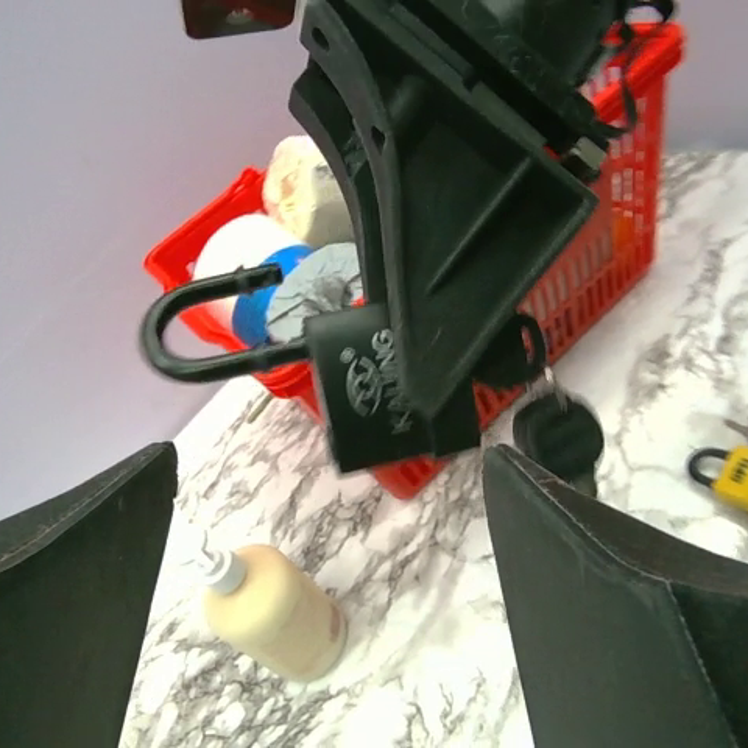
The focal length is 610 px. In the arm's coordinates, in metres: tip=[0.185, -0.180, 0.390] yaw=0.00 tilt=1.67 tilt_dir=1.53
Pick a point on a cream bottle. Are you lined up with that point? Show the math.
Cream bottle: at (273, 606)
Going straight down, the gripper lands: below the picture
Gap right in the picture ≈ -0.180 m
Gap up in the picture ≈ 0.115 m
Picture right, in the arm's axes = (cos(yaw), sin(yaw)) = (cos(0.00), sin(0.00)) = (1.000, 0.000)
Picture up, in the arm's axes = (-sin(yaw), cos(yaw)) = (0.000, 1.000)
Move = gap right * picture right + gap up * picture up = -0.180 * (1.000, 0.000) + 0.115 * (0.000, 1.000) = (-0.180, 0.115) m
New position = tip + move = (0.185, -0.180) + (-0.180, 0.115) = (0.005, -0.065) m
Distance to move = sqrt((-0.180)^2 + 0.115^2) = 0.214 m
Lined up (within 0.02 m)? 0.214 >= 0.02, so no
